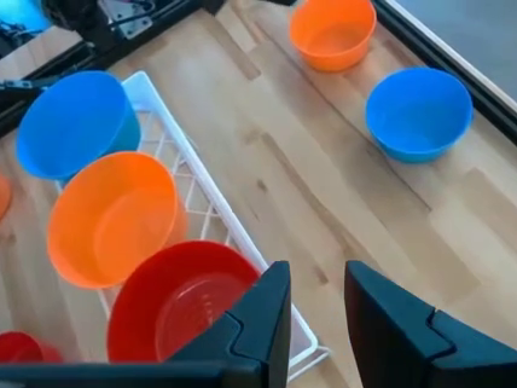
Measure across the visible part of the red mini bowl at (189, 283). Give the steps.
Real size ≈ 10.9 cm
Edge pixels: (109, 355), (228, 247)
Apparent size = √((228 - 109)² + (355 - 247)²) = 161 px
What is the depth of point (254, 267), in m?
0.28
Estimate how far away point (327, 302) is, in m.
0.44
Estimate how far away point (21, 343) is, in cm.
48.8
